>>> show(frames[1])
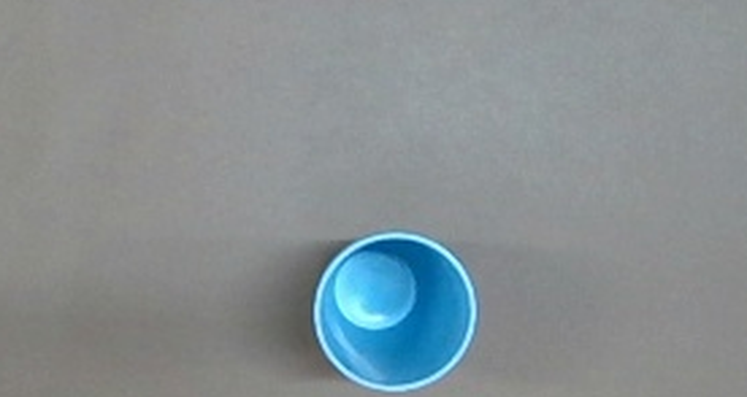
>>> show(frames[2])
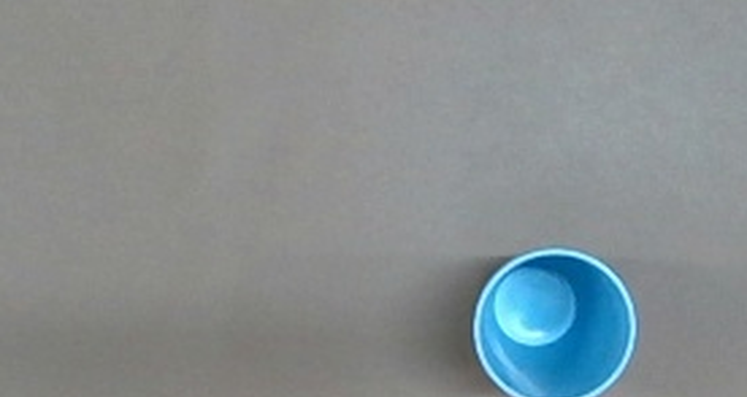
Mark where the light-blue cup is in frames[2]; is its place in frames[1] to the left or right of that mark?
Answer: left
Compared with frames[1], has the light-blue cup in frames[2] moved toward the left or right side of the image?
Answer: right
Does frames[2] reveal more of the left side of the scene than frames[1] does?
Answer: yes
